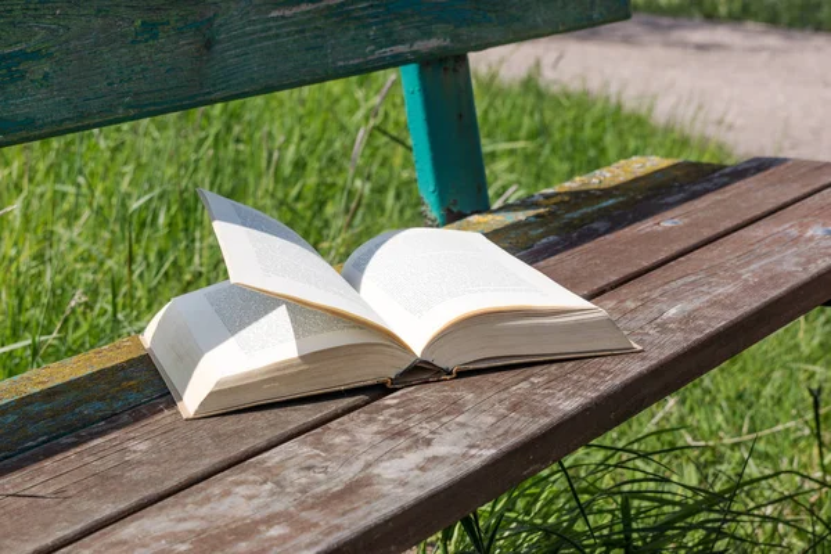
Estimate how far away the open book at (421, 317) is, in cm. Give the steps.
Endpoints: (162, 379), (605, 311)
Physical size ≈ 24.4 cm
Size in pixels = √((605 - 162)² + (379 - 311)²) = 448 px
Focal length ≈ 2480 px
Depth = focal length · physical size / size in pixels = 2480 · 24.4 / 448 = 135.1 cm
